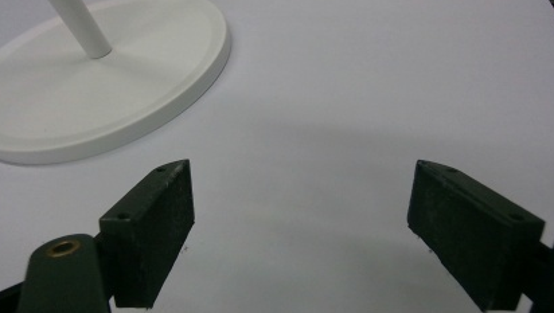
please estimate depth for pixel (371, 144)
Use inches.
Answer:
About 6.0 inches.
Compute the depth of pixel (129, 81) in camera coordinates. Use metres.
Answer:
Estimated at 0.199 metres.
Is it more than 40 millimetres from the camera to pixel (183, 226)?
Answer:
yes
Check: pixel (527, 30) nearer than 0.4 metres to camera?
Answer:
yes
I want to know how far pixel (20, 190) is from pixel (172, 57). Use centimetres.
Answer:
That's roughly 12.3 centimetres.
